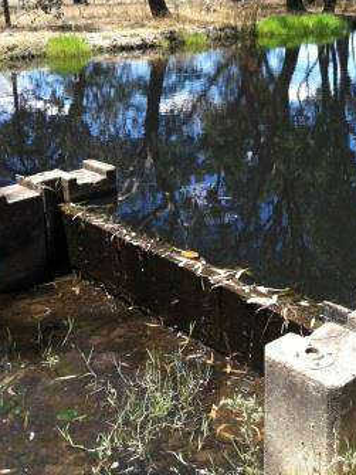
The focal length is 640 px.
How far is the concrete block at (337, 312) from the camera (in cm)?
349.8
